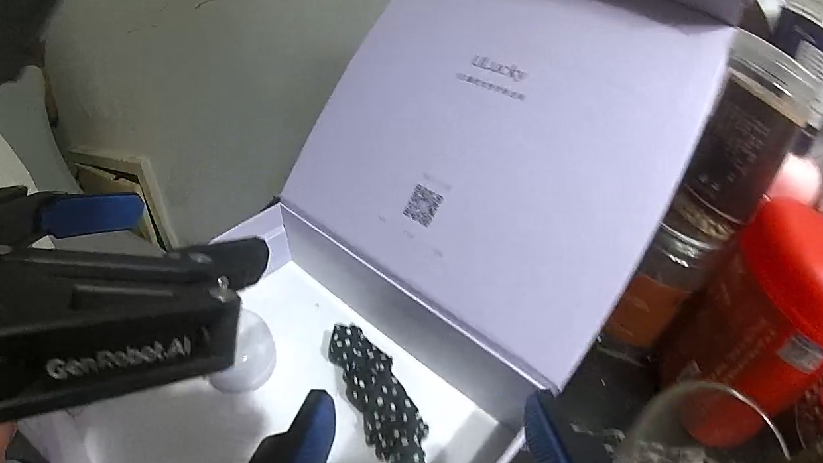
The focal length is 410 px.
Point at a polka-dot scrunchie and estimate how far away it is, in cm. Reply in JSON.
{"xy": [393, 422], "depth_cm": 20.6}
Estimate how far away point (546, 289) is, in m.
0.19
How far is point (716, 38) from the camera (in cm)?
14.6
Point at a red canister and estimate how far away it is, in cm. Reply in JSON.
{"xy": [772, 324], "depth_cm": 15.5}
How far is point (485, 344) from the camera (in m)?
0.21
